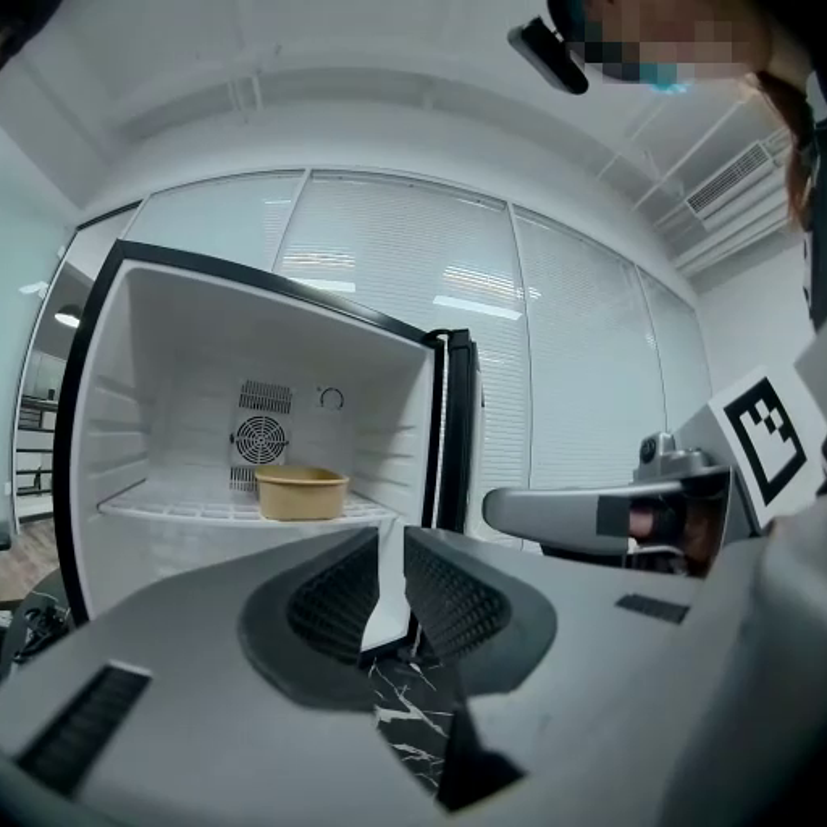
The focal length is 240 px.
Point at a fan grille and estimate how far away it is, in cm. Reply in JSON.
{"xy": [260, 438], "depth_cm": 37.9}
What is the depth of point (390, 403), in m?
0.386
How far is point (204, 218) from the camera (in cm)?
85.8
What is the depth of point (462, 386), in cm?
30.7
